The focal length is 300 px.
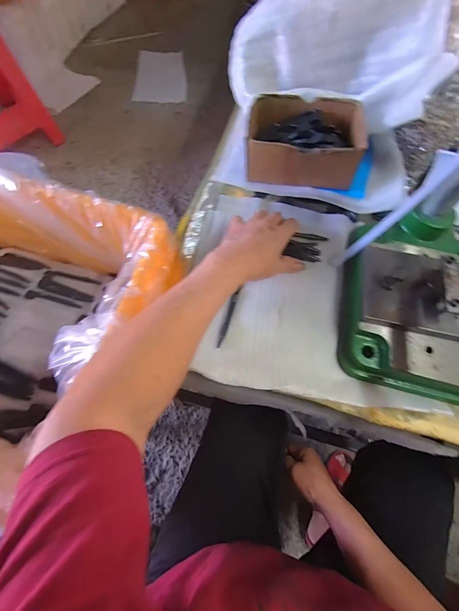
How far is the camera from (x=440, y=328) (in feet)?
1.049

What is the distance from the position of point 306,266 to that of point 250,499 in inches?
13.06

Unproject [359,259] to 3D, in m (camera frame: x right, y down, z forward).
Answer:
(0.165, -0.058, 0.380)

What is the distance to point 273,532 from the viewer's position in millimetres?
399

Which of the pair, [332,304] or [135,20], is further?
[135,20]

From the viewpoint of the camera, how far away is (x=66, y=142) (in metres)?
1.185

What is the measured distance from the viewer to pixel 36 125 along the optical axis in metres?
1.086

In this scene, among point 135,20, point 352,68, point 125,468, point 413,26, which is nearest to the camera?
point 125,468

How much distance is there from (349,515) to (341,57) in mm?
626

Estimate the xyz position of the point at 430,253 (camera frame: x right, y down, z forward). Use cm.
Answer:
(24.9, -6.4, 37.3)

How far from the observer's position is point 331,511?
0.394m

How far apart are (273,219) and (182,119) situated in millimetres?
1176

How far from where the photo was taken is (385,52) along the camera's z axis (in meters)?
0.420

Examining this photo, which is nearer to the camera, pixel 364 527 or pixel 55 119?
pixel 364 527

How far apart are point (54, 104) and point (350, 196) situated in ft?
4.272

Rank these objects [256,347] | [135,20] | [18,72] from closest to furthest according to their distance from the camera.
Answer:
[256,347], [18,72], [135,20]

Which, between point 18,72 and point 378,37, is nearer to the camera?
point 378,37

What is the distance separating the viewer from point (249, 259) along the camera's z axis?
0.329m

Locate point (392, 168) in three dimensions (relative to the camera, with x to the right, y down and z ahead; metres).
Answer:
(0.240, -0.202, 0.444)

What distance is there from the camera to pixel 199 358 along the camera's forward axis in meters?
0.334

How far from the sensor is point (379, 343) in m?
0.333

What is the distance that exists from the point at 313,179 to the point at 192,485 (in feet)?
1.564

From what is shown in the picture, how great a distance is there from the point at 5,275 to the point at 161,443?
0.537 metres
